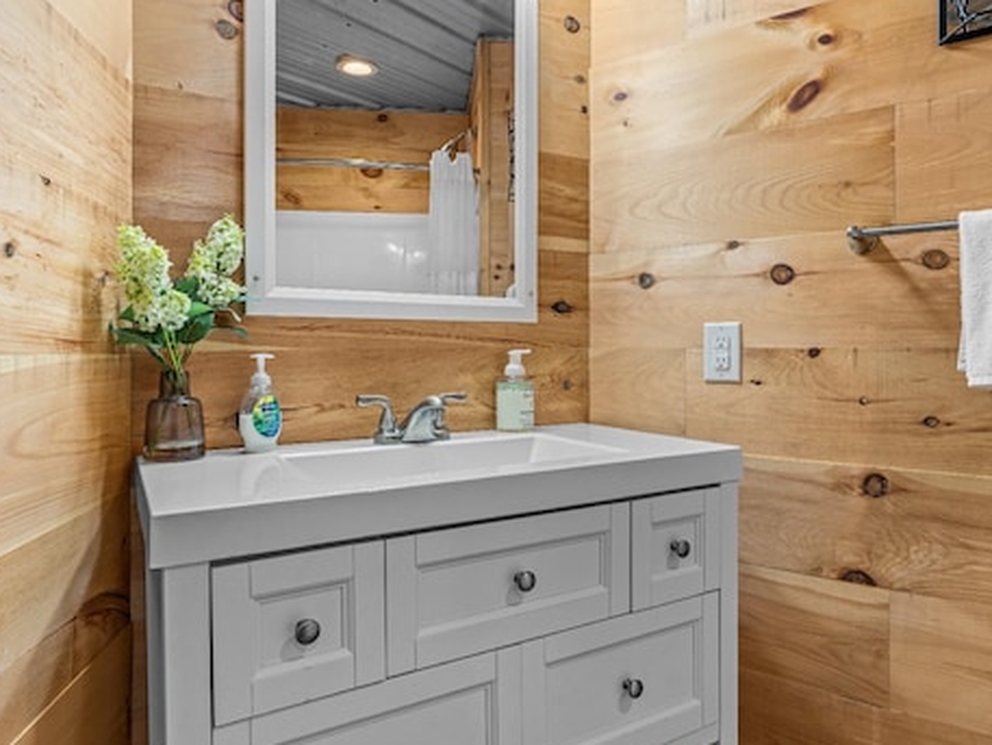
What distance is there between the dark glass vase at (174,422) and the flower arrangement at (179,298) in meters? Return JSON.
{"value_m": 0.24}

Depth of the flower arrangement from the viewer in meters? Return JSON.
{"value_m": 1.67}

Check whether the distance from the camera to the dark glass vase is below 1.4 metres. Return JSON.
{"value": false}

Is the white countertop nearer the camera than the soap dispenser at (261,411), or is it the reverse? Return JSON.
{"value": "white countertop"}

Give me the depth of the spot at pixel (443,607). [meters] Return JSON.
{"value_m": 1.50}

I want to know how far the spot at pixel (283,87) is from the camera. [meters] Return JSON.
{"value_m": 1.99}

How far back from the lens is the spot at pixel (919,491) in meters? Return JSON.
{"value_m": 1.92}

